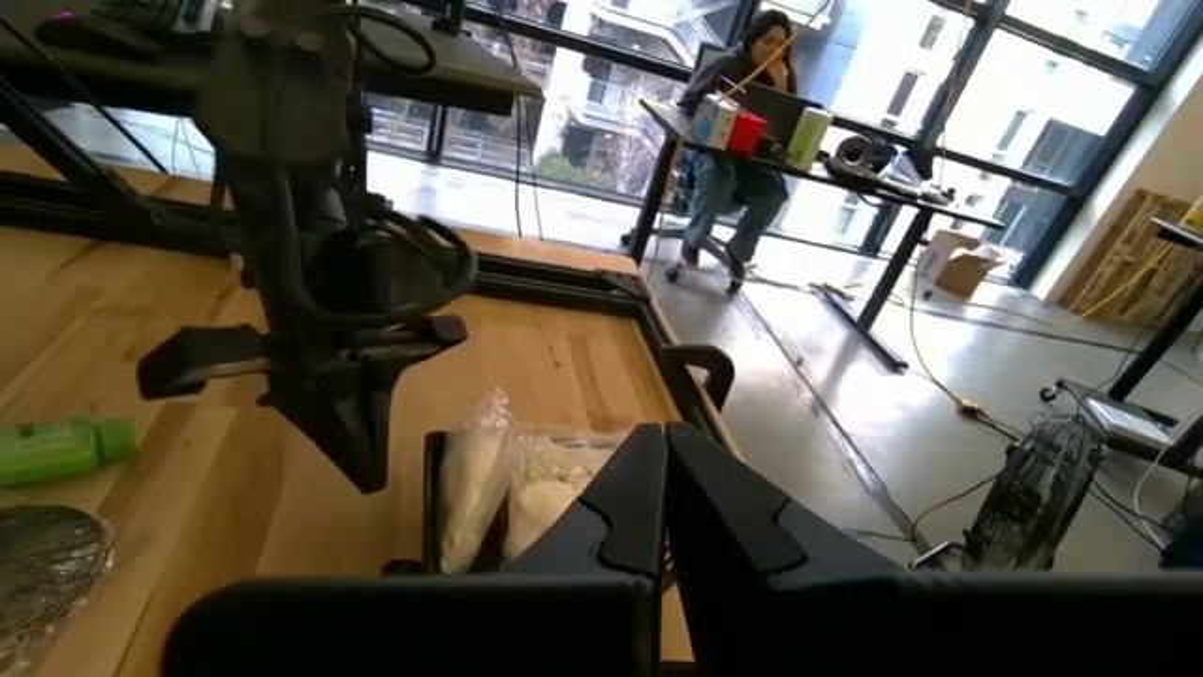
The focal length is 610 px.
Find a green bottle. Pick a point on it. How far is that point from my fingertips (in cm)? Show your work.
Where the fingertips would meet: pixel (673, 443), depth: about 10.9 cm
Green bottle: pixel (61, 450), depth: about 33.8 cm
Ahead = object depth - fingertip depth = 33.8 - 10.9 = 22.9 cm
Right of the fingertips: about -31.9 cm
Down from the fingertips: about 4.4 cm
Total distance = sqrt(ahead^2 + right^2 + down^2) = sqrt(22.9^2 + (-31.9)^2 + 4.4^2) = 39.5 cm
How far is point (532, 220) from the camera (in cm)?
324.2
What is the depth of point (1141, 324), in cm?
483.3
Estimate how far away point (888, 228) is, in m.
4.056
